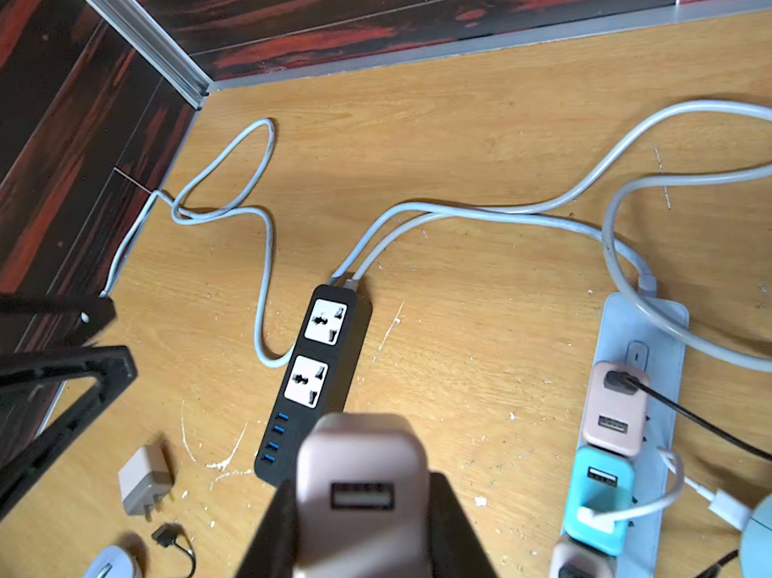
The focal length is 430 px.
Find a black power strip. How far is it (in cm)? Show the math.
Position in the image: (325, 353)
Endpoints: (284, 377), (346, 399)
Size in the image = √((346 − 284)² + (399 − 377)²) = 66 px
True size ≈ 5.5 cm
Depth = focal length × true size / size in the image = 430 × 5.5 / 66 = 35.8 cm
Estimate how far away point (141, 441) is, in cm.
46.9
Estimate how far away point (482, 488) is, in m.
0.292
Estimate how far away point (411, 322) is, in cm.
36.7
